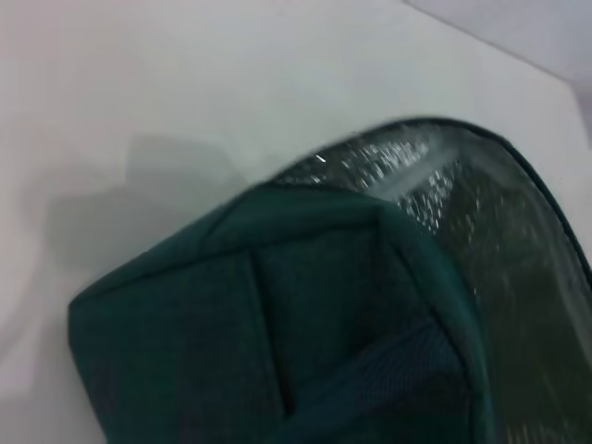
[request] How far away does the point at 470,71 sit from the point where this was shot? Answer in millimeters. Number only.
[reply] 644
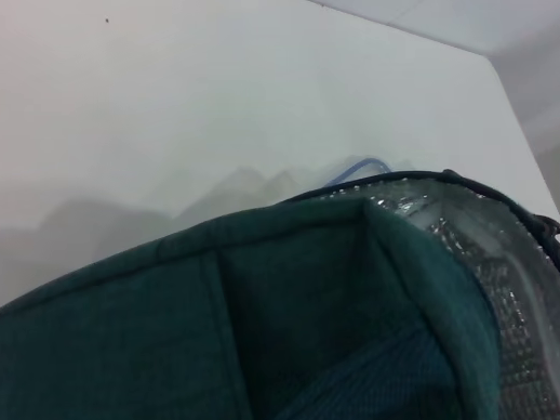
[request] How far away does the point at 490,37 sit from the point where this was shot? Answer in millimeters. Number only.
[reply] 812
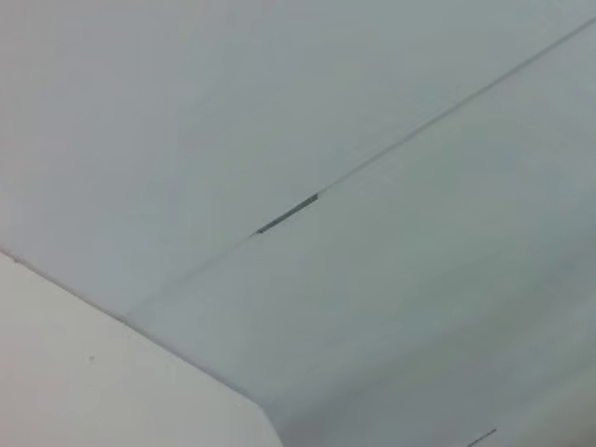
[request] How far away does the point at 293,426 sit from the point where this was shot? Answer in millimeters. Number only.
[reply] 961
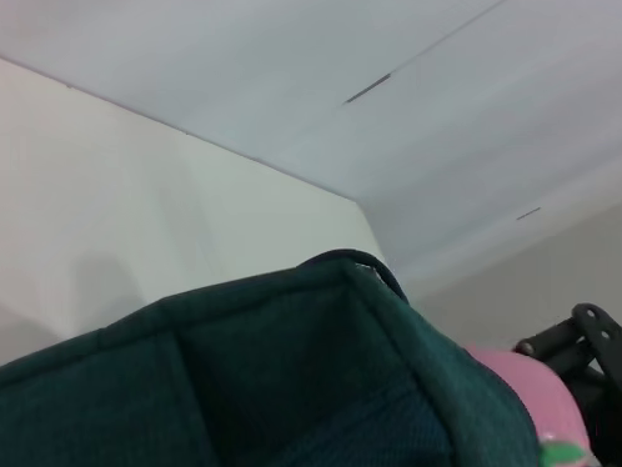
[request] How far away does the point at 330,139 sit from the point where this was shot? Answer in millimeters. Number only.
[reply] 724
